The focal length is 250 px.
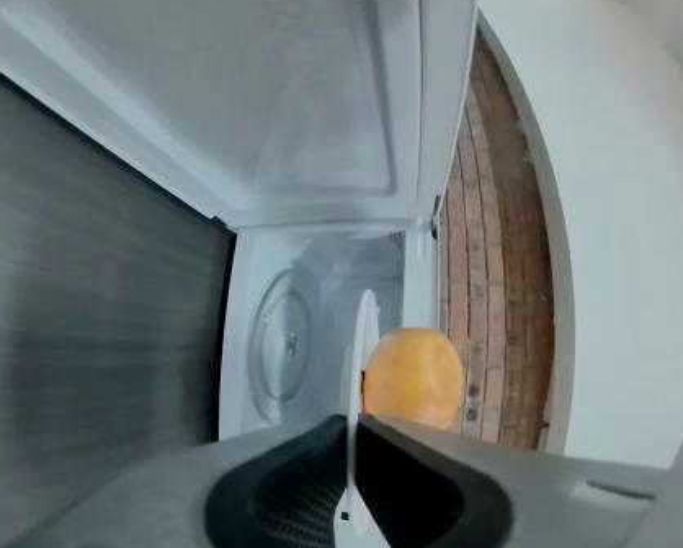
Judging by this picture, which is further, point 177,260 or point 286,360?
point 286,360

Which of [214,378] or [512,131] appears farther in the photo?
[512,131]

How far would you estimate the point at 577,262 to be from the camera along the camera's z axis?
0.500m

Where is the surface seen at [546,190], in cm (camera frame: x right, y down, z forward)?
(62.7, -27.4, 61.4)

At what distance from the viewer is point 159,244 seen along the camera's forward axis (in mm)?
219

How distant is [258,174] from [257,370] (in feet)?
0.745

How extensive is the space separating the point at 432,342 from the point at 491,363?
65.6cm

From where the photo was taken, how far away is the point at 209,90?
0.122 meters

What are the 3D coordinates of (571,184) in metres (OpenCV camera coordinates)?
(0.672, -0.285, 0.550)

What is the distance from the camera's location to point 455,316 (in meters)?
0.674

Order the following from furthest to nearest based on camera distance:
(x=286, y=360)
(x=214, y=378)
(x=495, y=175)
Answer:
(x=495, y=175)
(x=286, y=360)
(x=214, y=378)

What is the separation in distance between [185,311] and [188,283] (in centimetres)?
3.1

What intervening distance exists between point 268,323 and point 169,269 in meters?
0.142

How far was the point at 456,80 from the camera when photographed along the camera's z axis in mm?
98

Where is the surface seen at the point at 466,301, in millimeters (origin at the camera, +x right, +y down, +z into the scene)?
(370, 78, 676)

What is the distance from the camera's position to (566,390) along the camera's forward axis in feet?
1.484

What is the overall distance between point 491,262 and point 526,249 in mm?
135

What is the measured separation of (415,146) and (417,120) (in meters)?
0.022

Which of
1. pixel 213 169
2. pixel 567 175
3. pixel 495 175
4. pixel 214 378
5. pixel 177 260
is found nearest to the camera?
pixel 213 169

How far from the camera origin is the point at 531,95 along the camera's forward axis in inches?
25.62

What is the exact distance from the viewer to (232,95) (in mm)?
127

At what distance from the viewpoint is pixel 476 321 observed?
0.655 m

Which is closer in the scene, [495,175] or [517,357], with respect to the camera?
[517,357]
